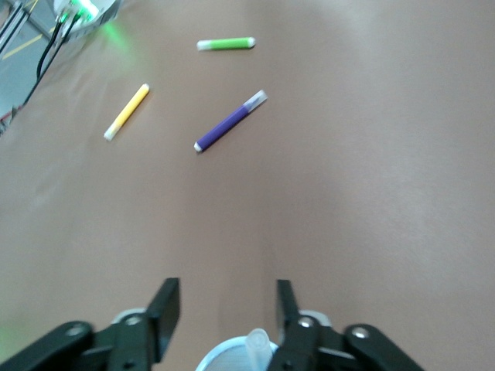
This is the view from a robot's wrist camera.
Give a pixel on a pale marker cap, and its distance along the optical axis in mm. Write "missing" for anything that's not in the picture. (258, 340), 204 mm
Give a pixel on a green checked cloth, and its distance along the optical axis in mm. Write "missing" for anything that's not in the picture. missing
